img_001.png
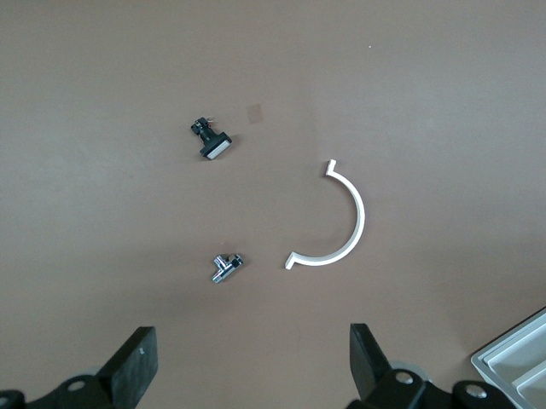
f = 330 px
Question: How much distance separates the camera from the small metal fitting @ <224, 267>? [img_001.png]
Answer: Somewhere near 0.552 m.

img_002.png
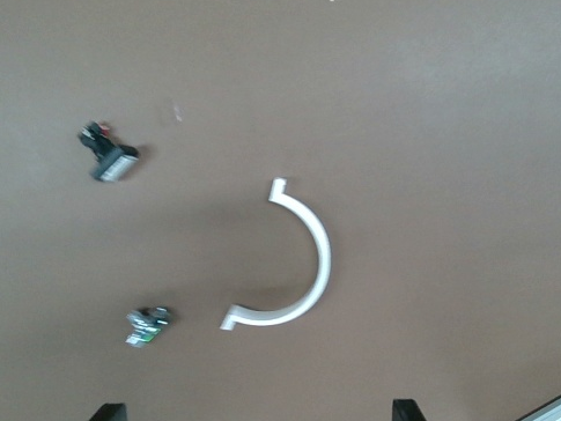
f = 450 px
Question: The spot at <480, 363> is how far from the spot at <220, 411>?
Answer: They're about 0.337 m apart.

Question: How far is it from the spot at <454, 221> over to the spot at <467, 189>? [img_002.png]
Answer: I'd say 0.039 m.

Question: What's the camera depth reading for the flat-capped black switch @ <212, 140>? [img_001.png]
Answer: Its depth is about 0.533 m.

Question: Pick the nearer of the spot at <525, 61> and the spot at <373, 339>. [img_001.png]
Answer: The spot at <373, 339> is nearer the lens.

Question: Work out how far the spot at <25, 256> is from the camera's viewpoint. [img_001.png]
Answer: It's roughly 0.578 m from the lens.

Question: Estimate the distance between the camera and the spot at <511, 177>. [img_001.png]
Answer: Approximately 0.545 m.

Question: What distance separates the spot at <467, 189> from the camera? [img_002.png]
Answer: I'd estimate 0.497 m.

